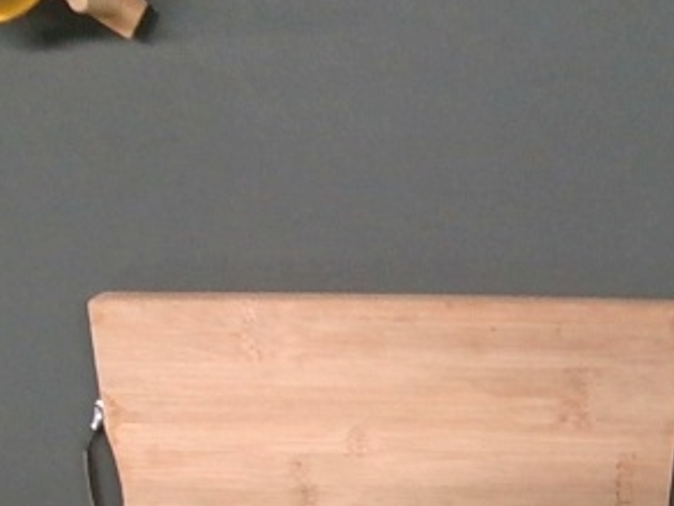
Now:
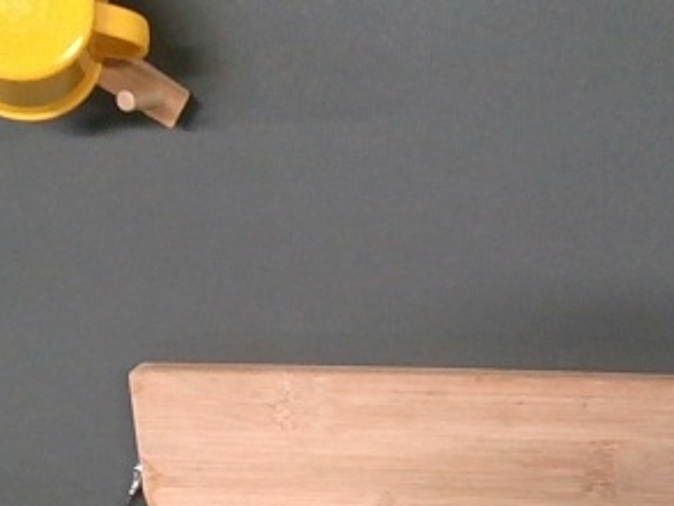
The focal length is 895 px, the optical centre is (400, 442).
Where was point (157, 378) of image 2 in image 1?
[118, 307]
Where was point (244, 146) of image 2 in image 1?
[205, 59]
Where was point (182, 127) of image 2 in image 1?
[140, 40]
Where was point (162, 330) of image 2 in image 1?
[122, 257]
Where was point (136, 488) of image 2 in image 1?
[98, 425]
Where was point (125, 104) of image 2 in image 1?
[77, 4]
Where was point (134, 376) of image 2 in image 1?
[93, 304]
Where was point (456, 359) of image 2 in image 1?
[426, 285]
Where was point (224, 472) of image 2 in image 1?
[188, 406]
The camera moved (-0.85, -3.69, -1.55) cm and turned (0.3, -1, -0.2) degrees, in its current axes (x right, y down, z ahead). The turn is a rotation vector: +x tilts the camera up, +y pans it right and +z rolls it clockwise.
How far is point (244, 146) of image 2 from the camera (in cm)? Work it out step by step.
In image 1: (205, 59)
Lens distortion: small
Corrected for the turn = (205, 59) rotated by (-0.3, 1, 0.2) degrees = (223, 65)
Parallax in y = 65 - 146 = -81 px
Pixels from centre = 65 - 442 = -377 px
Depth = (focal length * move down - pixels from centre * move ahead) / parallax = (895 * (-3.69) - (-377) * (-1.55)) / (-81) = (-3302.55 - 584.35) / (-81) = -3886.9 / (-81) = 48.0 cm
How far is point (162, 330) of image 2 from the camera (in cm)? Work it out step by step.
In image 1: (122, 257)
Lens distortion: small
Corrected for the turn = (122, 257) rotated by (-0.3, 1, 0.2) degrees = (140, 262)
Parallax in y = 262 - 330 = -68 px
Pixels from centre = 262 - 442 = -180 px
Depth = (focal length * move down - pixels from centre * move ahead) / parallax = (895 * (-3.69) - (-180) * (-1.55)) / (-68) = (-3302.55 - 279) / (-68) = -3581.55 / (-68) = 52.7 cm
